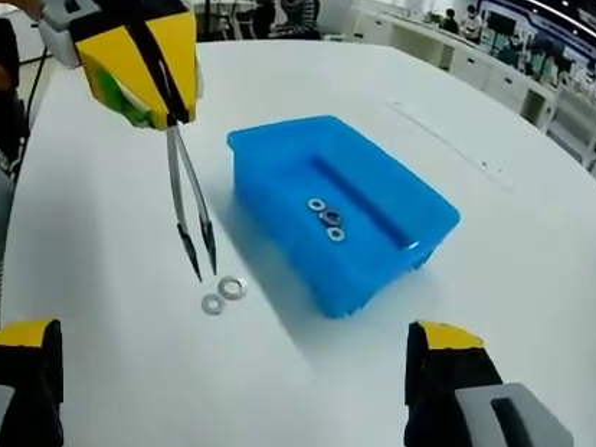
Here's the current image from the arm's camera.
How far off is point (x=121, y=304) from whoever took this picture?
166 millimetres.
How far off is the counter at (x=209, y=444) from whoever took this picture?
123 millimetres.
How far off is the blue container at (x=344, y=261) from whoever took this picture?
165 millimetres.
